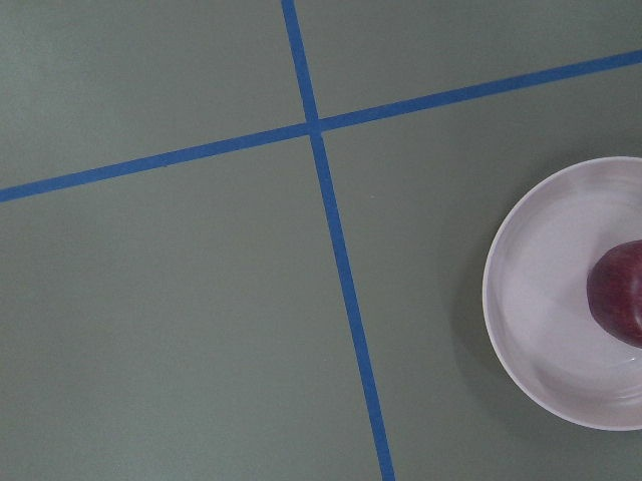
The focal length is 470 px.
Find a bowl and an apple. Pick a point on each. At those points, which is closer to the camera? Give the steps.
Bowl: pixel (580, 373), depth ~ 35.8 cm
Apple: pixel (614, 283), depth ~ 31.3 cm
Comparison: 31.3 < 35.8
Answer: apple
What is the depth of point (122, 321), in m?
0.38
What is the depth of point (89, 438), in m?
0.38
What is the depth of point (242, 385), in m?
0.37
